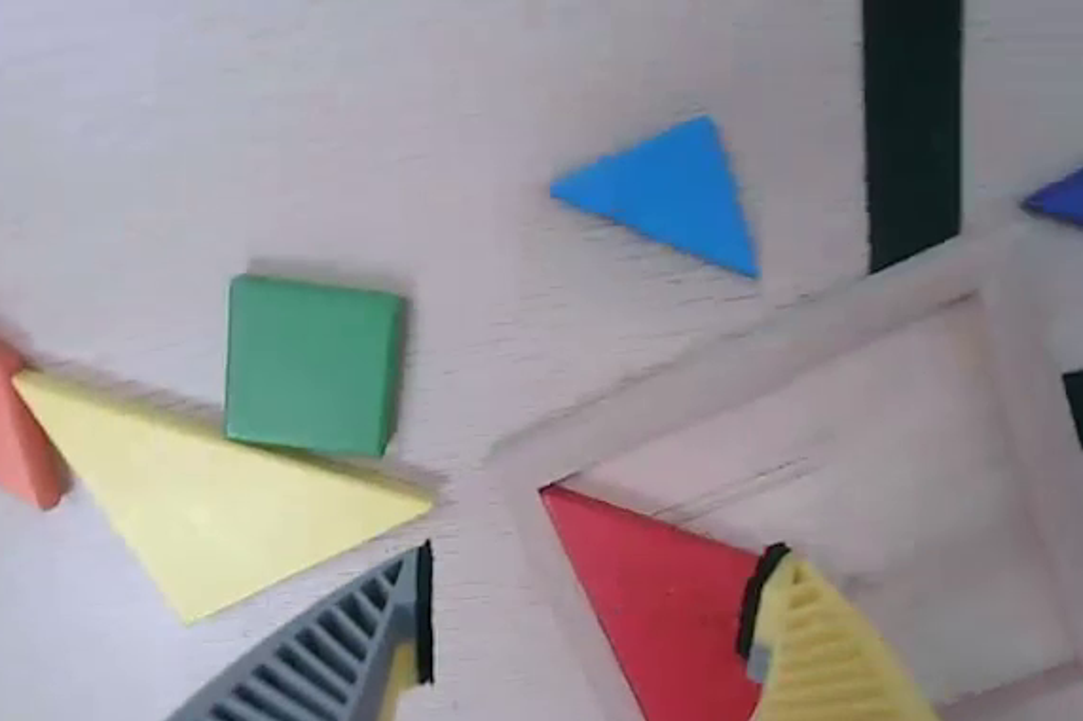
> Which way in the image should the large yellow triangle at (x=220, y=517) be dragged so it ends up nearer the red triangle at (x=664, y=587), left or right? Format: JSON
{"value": "right"}
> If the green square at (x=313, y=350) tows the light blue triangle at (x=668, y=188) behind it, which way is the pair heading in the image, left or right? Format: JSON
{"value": "left"}
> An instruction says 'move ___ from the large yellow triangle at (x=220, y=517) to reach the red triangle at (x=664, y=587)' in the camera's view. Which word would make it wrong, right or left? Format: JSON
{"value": "left"}
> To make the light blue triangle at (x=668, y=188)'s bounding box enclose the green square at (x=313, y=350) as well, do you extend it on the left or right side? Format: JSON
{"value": "left"}
